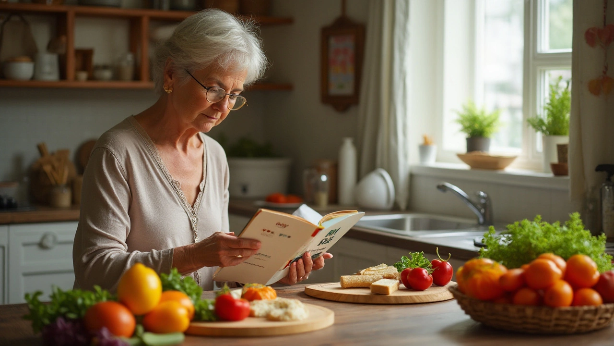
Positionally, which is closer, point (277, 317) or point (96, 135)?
point (277, 317)

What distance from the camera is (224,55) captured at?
209cm

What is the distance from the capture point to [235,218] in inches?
156

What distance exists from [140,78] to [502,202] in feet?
7.48

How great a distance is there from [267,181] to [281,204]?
56cm

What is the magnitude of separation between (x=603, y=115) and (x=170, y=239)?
169 cm

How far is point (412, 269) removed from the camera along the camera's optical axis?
5.92 ft

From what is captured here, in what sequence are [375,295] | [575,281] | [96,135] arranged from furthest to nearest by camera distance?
[96,135] > [375,295] > [575,281]

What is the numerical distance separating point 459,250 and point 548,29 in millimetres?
1287

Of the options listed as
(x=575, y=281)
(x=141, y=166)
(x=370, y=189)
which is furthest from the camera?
(x=370, y=189)

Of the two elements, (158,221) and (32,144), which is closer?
(158,221)

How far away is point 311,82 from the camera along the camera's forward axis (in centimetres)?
448

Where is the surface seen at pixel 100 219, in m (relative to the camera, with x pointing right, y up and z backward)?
(-0.57, -0.13, -1.92)

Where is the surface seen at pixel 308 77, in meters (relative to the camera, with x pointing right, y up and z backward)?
(0.01, 0.62, -4.51)

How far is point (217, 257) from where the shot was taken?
1765 mm

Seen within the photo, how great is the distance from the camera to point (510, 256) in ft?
5.14

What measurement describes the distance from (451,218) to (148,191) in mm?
1842

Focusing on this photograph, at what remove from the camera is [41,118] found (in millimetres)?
4270

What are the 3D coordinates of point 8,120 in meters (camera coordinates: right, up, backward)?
(-1.79, 0.32, -4.19)

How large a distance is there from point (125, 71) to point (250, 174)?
0.98 metres

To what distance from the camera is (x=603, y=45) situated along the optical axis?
2.62 m

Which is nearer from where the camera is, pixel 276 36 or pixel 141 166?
pixel 141 166

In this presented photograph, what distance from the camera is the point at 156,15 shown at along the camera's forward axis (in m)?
4.22
